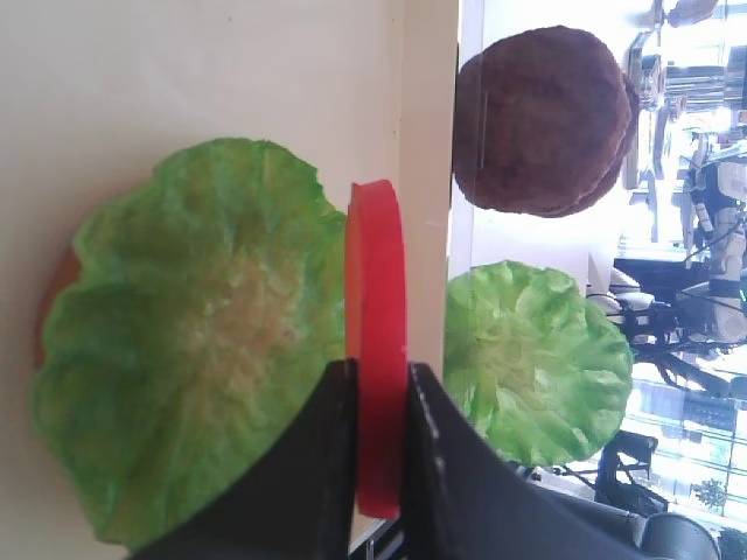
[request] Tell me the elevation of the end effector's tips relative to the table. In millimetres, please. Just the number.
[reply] 81
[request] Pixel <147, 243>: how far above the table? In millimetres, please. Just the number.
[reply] 19
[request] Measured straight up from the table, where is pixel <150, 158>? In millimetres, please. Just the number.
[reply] 0
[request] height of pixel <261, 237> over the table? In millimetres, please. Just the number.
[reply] 20
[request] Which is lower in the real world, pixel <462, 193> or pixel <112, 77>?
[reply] pixel <112, 77>
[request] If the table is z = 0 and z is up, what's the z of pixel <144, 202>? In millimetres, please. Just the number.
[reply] 19
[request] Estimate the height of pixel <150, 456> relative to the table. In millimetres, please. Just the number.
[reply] 22
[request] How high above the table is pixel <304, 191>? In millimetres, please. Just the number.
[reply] 22
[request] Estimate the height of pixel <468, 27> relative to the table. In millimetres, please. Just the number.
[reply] 24
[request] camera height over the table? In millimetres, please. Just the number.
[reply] 141
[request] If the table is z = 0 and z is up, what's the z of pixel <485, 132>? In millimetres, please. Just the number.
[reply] 30
